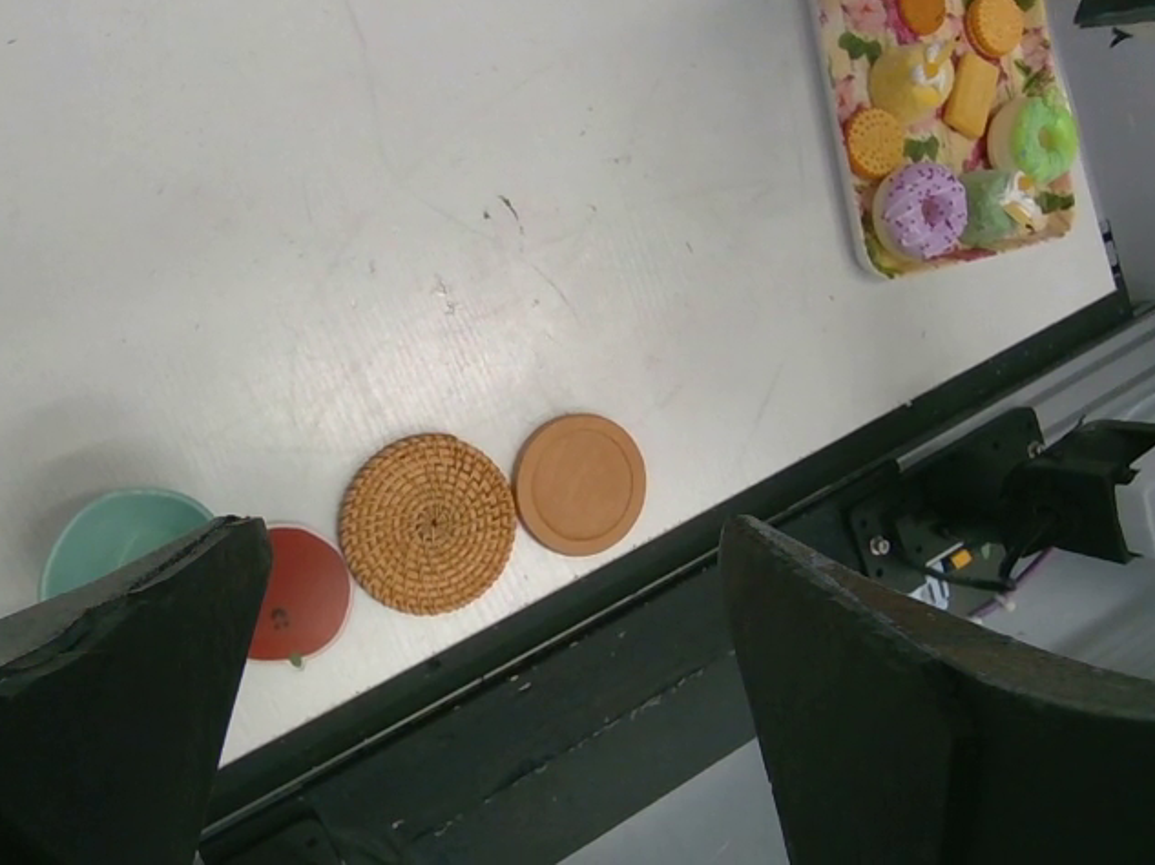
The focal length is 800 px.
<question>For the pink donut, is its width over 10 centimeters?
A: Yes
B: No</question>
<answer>B: No</answer>
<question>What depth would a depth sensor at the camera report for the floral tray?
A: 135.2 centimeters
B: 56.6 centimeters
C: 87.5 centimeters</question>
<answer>B: 56.6 centimeters</answer>
